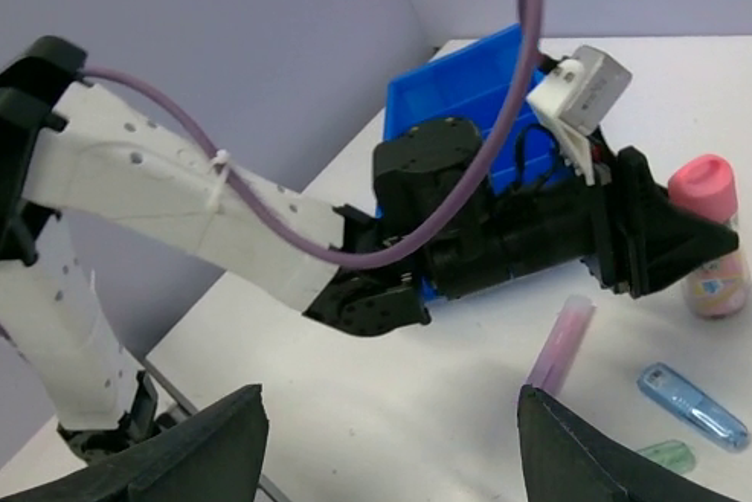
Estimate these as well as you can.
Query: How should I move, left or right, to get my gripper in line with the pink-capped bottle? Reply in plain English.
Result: Looks like right.
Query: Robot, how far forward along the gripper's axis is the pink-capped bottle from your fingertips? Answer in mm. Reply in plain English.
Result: About 239 mm along the axis.
